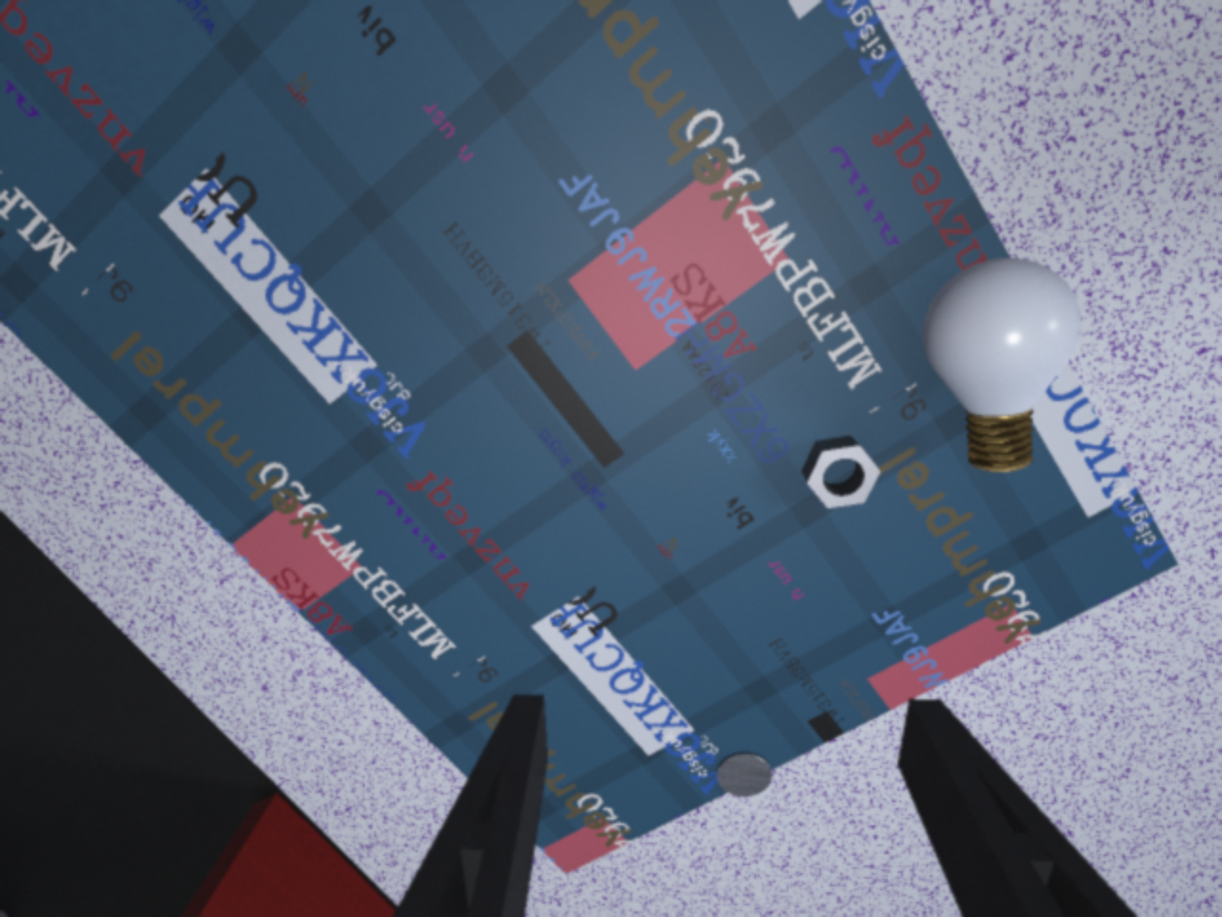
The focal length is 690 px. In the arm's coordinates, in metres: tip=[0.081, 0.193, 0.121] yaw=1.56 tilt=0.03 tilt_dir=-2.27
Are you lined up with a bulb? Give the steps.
Bulb: at (1001, 350)
Spot straight below the gripper: (682, 427)
Offset right in the picture ≈ 0.077 m
Offset up in the picture ≈ 0.032 m
Picture right, in the arm's axes = (cos(yaw), sin(yaw)) = (cos(1.56), sin(1.56)) = (0.011, 1.000)
Picture up, in the arm's axes = (-sin(yaw), cos(yaw)) = (-1.000, 0.011)
Move = offset right × picture right + offset up × picture up = 0.077 × (0.011, 1.000) + 0.032 × (-1.000, 0.011) = (-0.031, 0.077) m
New position = tip + move = (0.081, 0.193) + (-0.031, 0.077) = (0.050, 0.270) m
Length of the move = √((-0.031)² + 0.077²) = 0.083 m
Lined up (within 0.02 m)? 0.083 ≥ 0.02, so no
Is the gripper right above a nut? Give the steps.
Nut: at (846, 488)
Spot straight below the gripper: (682, 427)
Offset right in the picture ≈ 0.052 m
Offset up in the picture ≈ -0.018 m
Picture right, in the arm's axes = (cos(yaw), sin(yaw)) = (cos(1.56), sin(1.56)) = (0.011, 1.000)
Picture up, in the arm's axes = (-sin(yaw), cos(yaw)) = (-1.000, 0.011)
Move = offset right × picture right + offset up × picture up = 0.052 × (0.011, 1.000) + (-0.018) × (-1.000, 0.011) = (0.019, 0.052) m
New position = tip + move = (0.081, 0.193) + (0.019, 0.052) = (0.100, 0.245) m
Length of the move = √(0.019² + 0.052²) = 0.055 m
Lined up (within 0.02 m)? 0.055 ≥ 0.02, so no
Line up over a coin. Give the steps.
Coin: at (743, 774)
Spot straight below the gripper: (682, 427)
Offset right in the picture ≈ 0.027 m
Offset up in the picture ≈ -0.141 m
Picture right, in the arm's axes = (cos(yaw), sin(yaw)) = (cos(1.56), sin(1.56)) = (0.011, 1.000)
Picture up, in the arm's axes = (-sin(yaw), cos(yaw)) = (-1.000, 0.011)
Move = offset right × picture right + offset up × picture up = 0.027 × (0.011, 1.000) + (-0.141) × (-1.000, 0.011) = (0.141, 0.025) m
New position = tip + move = (0.081, 0.193) + (0.141, 0.025) = (0.222, 0.218) m
Length of the move = √(0.141² + 0.025²) = 0.143 m
Lined up before the move (within 0.02 m)? 0.143 ≥ 0.02, so no
